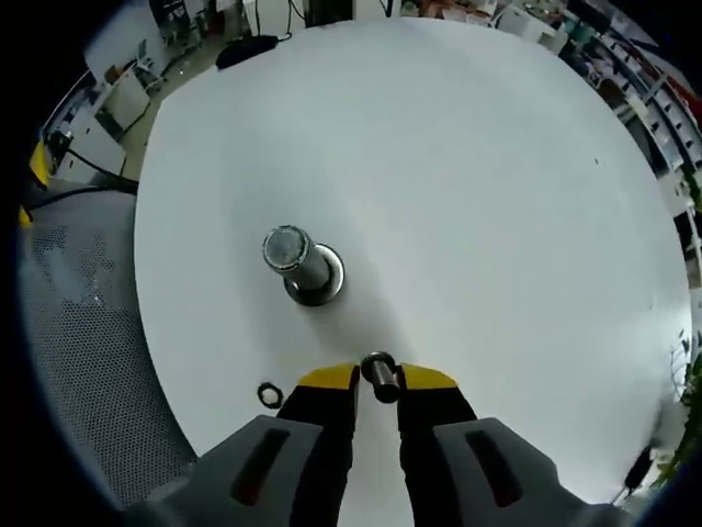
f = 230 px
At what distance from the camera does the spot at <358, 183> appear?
approximately 6 inches
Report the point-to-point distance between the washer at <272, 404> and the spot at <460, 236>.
approximately 7 inches
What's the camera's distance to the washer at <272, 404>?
approximately 5 inches
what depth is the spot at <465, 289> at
approximately 6 inches
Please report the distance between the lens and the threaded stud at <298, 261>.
approximately 3 inches
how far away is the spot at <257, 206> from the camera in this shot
approximately 6 inches
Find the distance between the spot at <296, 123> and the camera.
approximately 7 inches
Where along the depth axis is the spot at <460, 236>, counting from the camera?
approximately 6 inches
